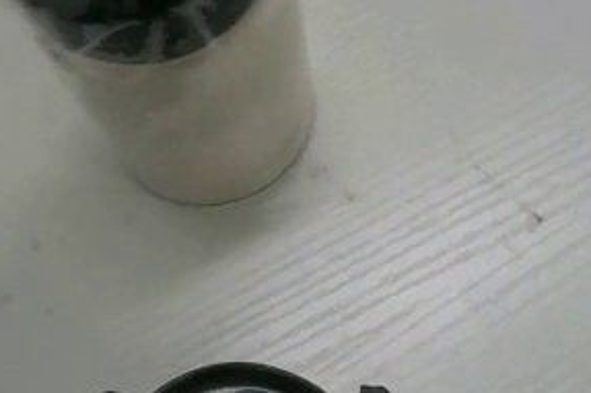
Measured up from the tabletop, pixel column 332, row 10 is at 0.0 cm.
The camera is 23.6 cm above the tabletop.
